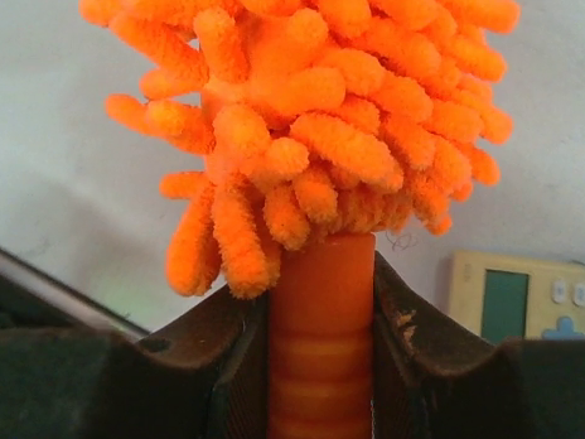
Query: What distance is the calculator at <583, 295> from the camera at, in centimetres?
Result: ~24.2 cm
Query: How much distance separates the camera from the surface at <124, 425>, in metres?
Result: ~0.040 m
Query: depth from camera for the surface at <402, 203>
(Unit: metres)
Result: ~0.103 m
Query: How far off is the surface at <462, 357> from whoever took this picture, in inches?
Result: ~2.9 in
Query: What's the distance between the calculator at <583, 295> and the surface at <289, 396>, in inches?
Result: ~7.9 in
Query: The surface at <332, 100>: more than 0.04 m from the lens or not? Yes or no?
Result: yes
